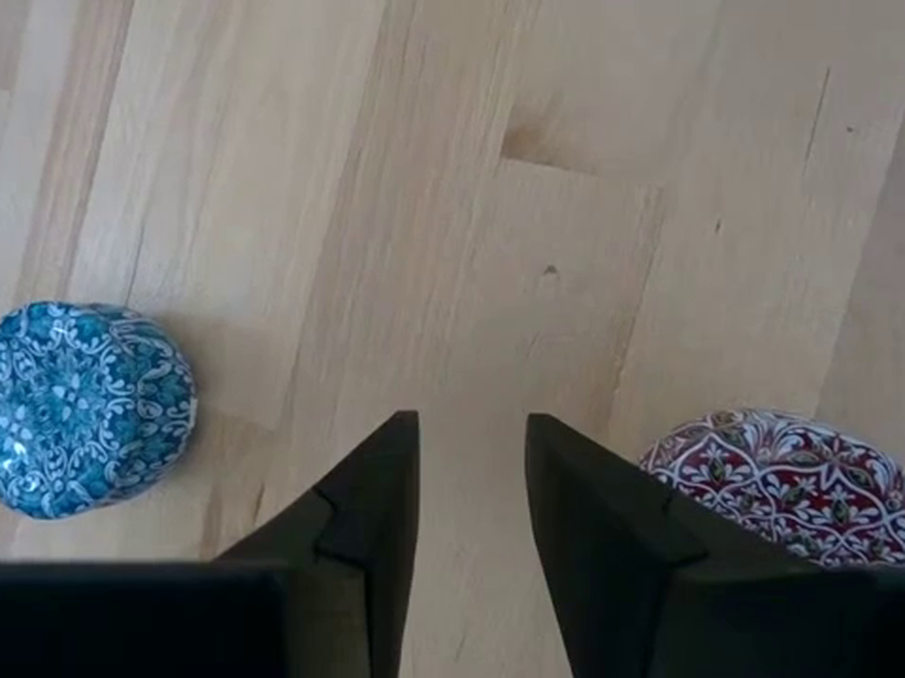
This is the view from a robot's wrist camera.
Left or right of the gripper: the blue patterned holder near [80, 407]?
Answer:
Left
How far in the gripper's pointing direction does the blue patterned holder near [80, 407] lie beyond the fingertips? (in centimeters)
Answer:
4.9 centimeters
